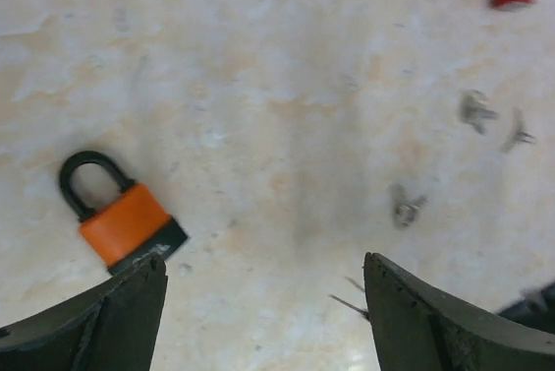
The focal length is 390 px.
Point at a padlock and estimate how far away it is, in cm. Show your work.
Position in the image: (133, 228)
Edge pixels: (81, 235), (145, 187)
Size in pixels = √((145 - 81)² + (235 - 187)²) = 80 px
True size ≈ 4.0 cm
Depth = focal length × true size / size in pixels = 390 × 4.0 / 80 = 19.5 cm
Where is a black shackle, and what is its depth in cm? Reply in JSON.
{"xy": [88, 156], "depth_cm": 19.7}
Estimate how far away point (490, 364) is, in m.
0.065
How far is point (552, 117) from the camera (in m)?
0.407
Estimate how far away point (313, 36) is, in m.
0.252
